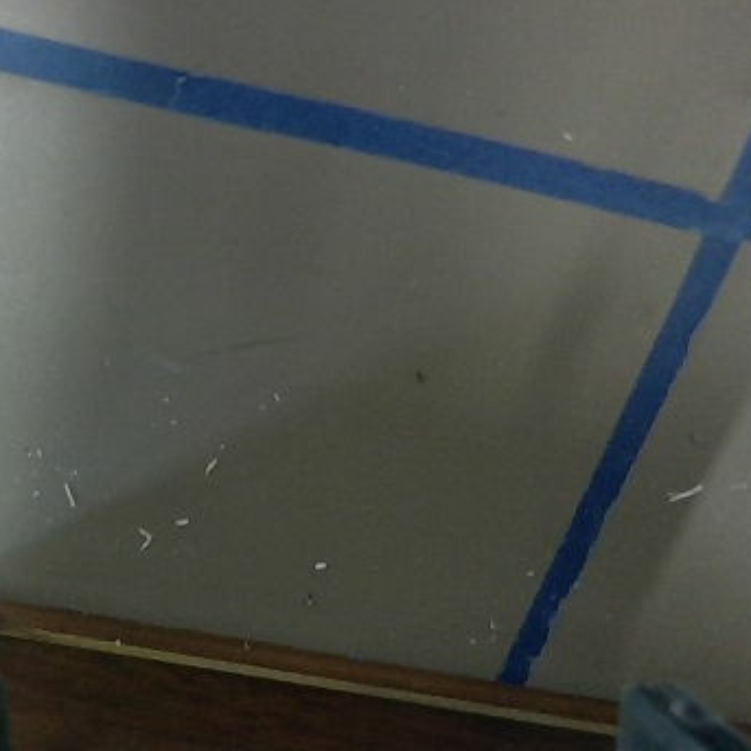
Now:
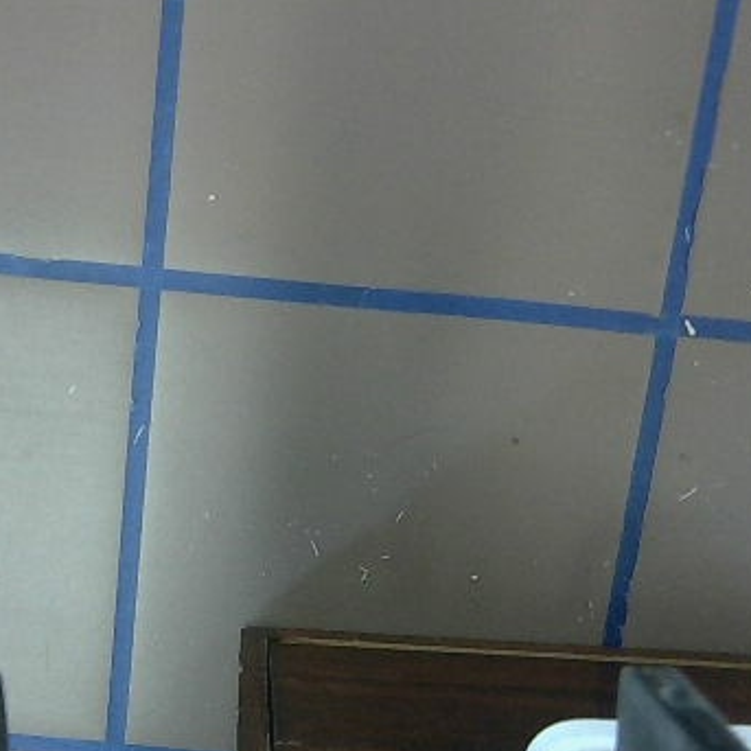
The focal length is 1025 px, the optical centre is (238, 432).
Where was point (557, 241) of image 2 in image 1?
[565, 27]
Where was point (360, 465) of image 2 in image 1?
[150, 380]
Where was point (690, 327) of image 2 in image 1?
out of view
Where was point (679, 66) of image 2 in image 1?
out of view
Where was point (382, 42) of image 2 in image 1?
out of view
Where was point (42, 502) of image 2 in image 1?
out of view
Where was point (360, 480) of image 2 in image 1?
[149, 404]
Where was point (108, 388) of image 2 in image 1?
out of view
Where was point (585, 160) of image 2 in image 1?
out of view
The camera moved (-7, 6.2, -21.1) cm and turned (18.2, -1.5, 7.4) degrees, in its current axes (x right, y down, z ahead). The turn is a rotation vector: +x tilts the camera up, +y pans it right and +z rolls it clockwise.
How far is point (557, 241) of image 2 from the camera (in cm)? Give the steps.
Match in image 1: (565, 27)
Lens distortion: small
With the camera's turn undone = (565, 27) rotated by (-18.2, 1.5, -7.4) degrees = (538, 332)
Parallax in y = 332 - 241 = 91 px
Pixels from centre = 332 - 432 = -100 px
Depth = (focal length * move down - pixels from centre * move ahead) / parallax = (1025 * 6.2 - (-100) * (-21.1)) / 91 = (6355 - 2110) / 91 = 4245 / 91 = 46.6 cm
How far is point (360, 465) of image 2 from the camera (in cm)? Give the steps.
Match in image 1: (150, 380)
Lens distortion: small
With the camera's turn undone = (150, 380) rotated by (-18.2, 1.5, -7.4) degrees = (190, 722)
Parallax in y = 722 - 465 = 257 px
Pixels from centre = 722 - 432 = 290 px
Depth = (focal length * move down - pixels from centre * move ahead) / parallax = (1025 * 6.2 - 290 * (-21.1)) / 257 = (6355 - (-6119)) / 257 = 12474 / 257 = 48.5 cm
